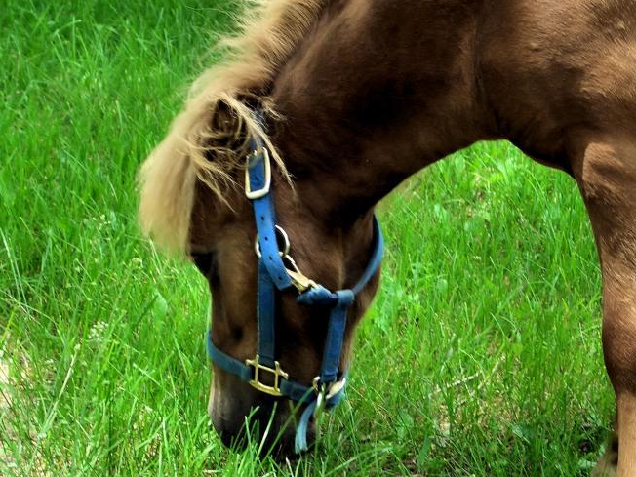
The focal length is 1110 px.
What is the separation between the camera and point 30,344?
12.2 ft

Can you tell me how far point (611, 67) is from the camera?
2.69 meters

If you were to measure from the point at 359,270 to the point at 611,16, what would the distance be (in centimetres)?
98

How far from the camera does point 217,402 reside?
3197 mm

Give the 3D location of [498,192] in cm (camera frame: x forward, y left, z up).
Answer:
(477, -78, 20)

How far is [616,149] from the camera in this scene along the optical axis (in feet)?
8.89

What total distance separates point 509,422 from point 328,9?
4.58 feet

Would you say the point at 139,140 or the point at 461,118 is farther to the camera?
the point at 139,140

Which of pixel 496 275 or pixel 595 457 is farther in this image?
pixel 496 275

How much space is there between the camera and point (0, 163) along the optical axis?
182 inches

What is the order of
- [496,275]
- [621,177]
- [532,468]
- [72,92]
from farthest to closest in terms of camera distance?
[72,92] → [496,275] → [532,468] → [621,177]

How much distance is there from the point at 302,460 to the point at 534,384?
31.7 inches

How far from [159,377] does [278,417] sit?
0.52 m

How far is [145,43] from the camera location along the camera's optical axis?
5.79m

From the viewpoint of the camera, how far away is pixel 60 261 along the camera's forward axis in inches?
160

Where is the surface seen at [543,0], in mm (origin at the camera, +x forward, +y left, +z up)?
(2739, -551, 581)

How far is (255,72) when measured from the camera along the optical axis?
3.10 m

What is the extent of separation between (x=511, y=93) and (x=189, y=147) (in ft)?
2.82

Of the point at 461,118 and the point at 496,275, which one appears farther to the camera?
the point at 496,275

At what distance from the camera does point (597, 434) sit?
3.48 m

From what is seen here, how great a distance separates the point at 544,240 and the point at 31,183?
206 cm

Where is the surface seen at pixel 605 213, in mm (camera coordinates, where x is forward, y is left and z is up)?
(2746, -708, 62)

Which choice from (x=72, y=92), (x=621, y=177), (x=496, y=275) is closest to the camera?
(x=621, y=177)
